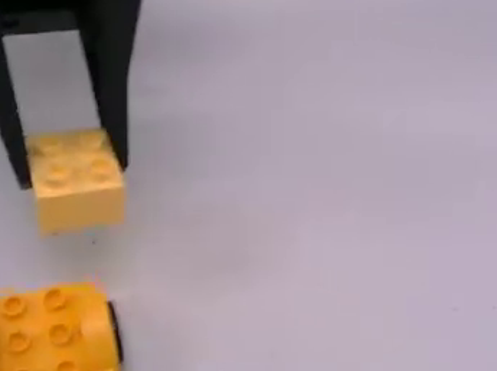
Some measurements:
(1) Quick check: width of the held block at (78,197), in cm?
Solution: ~3.2 centimetres
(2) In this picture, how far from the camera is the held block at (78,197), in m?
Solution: ~0.197 metres
